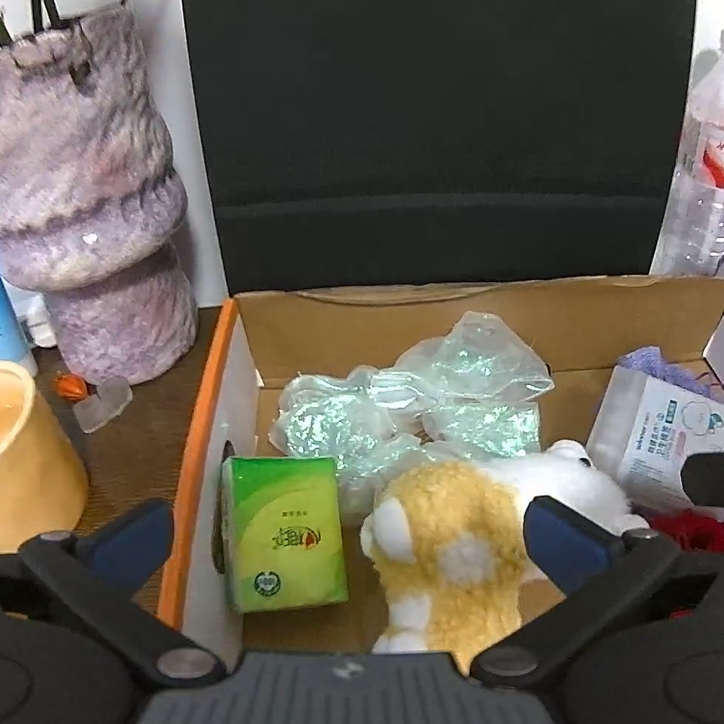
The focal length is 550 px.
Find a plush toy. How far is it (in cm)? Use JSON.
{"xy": [442, 535], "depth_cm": 18.9}
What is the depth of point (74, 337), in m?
0.338
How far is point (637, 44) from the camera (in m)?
0.212
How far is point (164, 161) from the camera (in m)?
0.301
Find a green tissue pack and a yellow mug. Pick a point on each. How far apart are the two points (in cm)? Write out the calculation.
Green tissue pack: at (282, 532), depth: about 22.9 cm
Yellow mug: at (36, 491), depth: about 24.8 cm
Gap across the image: about 13.3 cm
Depth gap = 24.8 - 22.9 = 1.9 cm
Distance = sqrt(gap across the image^2 + depth gap^2) = sqrt(13.3^2 + 1.9^2) = 13.4 cm
